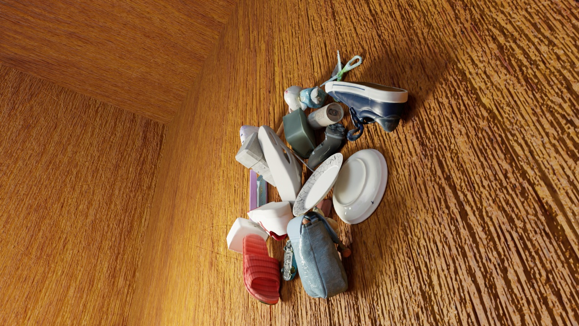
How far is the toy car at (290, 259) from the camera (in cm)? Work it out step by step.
Opposite edges: (288, 239), (288, 280)
Actual size across the view ≈ 10.8 cm
Apparent size = 280 - 239 = 41 px
Focal length ≈ 420 px
Distance = focal length × actual size / apparent size = 420 × 10.8 / 41 = 110.6 cm
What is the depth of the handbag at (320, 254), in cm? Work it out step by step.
Opposite edges: (309, 211), (328, 297)
Actual size across the view ≈ 19.4 cm
Apparent size = √((328 - 309)² + (297 - 211)²) = 88 px
Distance = focal length × actual size / apparent size = 420 × 19.4 / 88 = 92.6 cm
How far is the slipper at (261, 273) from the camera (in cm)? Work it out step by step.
Opposite edges: (261, 237), (261, 302)
Actual size across the view ≈ 18.2 cm
Apparent size = 302 - 237 = 65 px
Distance = focal length × actual size / apparent size = 420 × 18.2 / 65 = 117.6 cm
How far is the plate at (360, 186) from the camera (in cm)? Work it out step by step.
Opposite edges: (375, 149), (344, 222)
Actual size across the view ≈ 18.2 cm
Apparent size = √((375 - 344)² + (222 - 149)²) = 79 px
Distance = focal length × actual size / apparent size = 420 × 18.2 / 79 = 96.8 cm
